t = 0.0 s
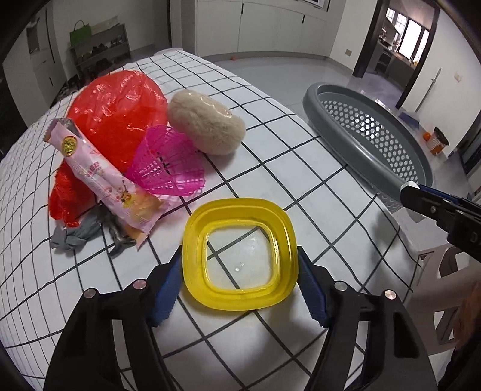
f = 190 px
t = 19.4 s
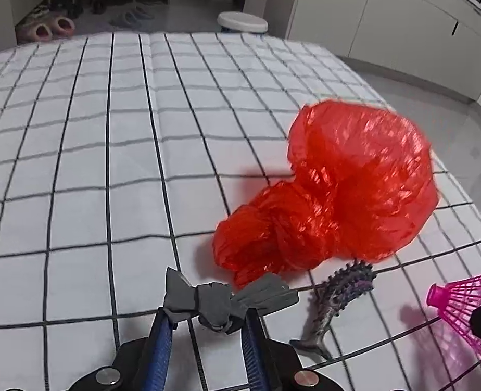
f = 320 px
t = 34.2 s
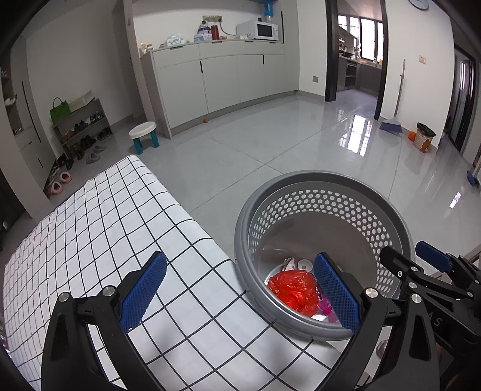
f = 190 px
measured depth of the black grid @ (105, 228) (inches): 10.6
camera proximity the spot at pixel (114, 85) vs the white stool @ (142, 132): white stool @ (142, 132)
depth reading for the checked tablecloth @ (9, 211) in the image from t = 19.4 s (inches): 6.8
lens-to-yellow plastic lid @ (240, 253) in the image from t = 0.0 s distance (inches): 5.0
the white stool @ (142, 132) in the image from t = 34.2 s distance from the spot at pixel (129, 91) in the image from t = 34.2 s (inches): 62.2
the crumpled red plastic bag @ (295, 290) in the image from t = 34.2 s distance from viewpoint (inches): 10.6
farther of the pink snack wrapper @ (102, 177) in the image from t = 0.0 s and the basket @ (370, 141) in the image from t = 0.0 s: basket
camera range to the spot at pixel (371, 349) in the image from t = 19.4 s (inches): 6.3
